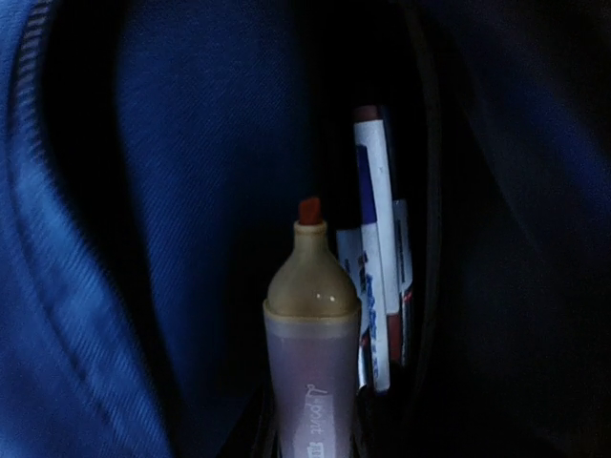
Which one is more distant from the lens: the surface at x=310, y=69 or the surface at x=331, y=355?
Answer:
The surface at x=310, y=69.
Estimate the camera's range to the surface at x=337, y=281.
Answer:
0.070m.
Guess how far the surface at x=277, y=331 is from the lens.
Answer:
0.070m.
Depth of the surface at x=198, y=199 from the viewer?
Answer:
0.085m.
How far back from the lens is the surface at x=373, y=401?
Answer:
0.078m.
